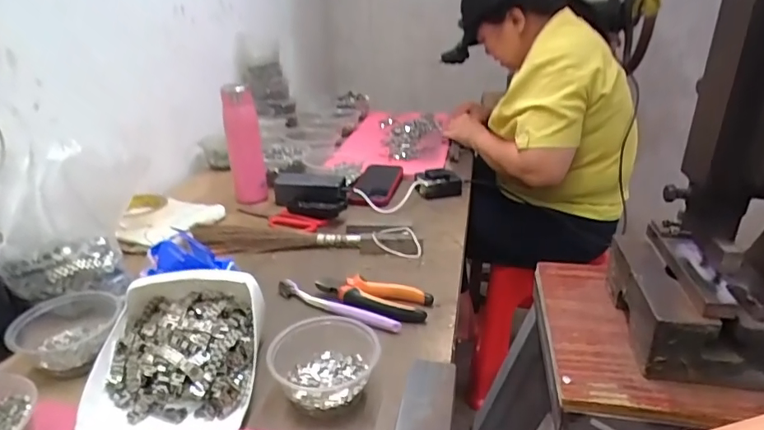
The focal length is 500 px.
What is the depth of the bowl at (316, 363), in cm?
49.6
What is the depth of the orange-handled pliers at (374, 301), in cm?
62.9
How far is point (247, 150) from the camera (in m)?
0.927
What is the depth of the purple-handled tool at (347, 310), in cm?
62.3
